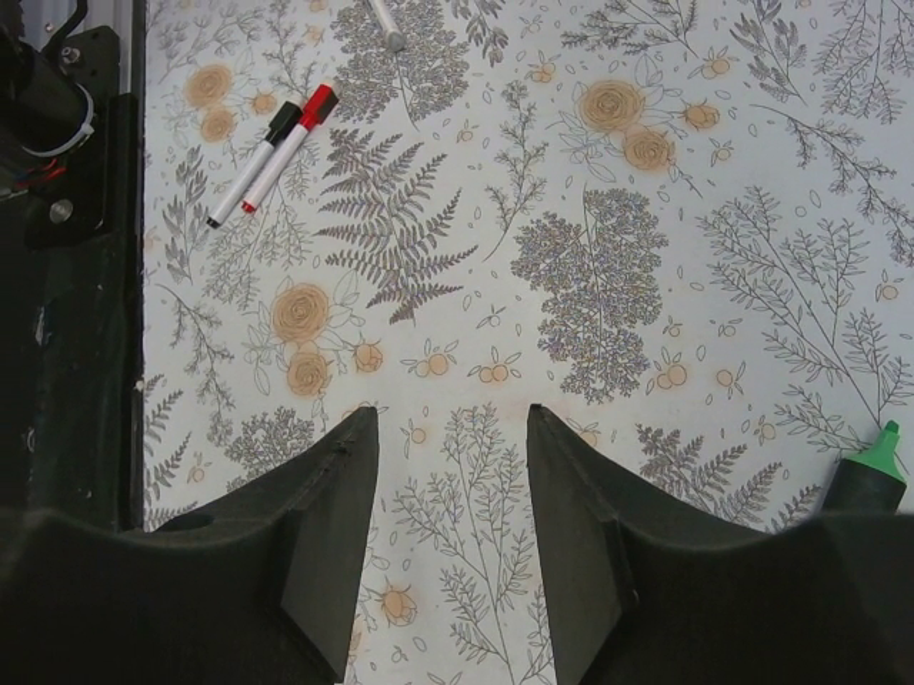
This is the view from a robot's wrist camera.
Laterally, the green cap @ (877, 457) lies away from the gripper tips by 19.7 cm to the right.
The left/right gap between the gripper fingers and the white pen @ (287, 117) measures 11.8 cm to the left.
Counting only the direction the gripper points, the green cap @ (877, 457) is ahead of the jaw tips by 4.7 cm.
